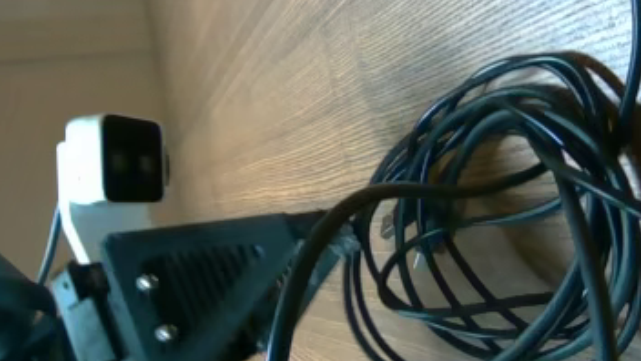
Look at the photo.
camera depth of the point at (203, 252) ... 21.5 centimeters
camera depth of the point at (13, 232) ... 82.7 centimeters
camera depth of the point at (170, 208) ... 91.6 centimeters
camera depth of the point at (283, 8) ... 39.7 centimeters
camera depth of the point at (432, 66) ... 25.6 centimeters
